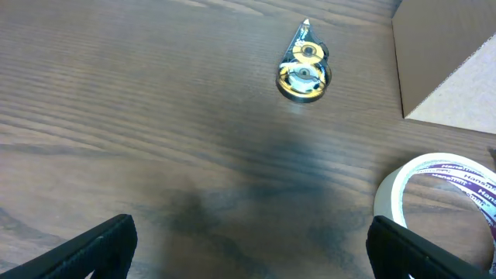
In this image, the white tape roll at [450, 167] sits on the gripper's right.
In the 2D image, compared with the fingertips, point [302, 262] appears lower.
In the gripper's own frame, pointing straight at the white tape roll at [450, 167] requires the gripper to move down.
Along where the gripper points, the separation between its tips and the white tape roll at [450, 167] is 3.1 inches.
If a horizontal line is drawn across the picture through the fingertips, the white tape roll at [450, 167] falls above it.
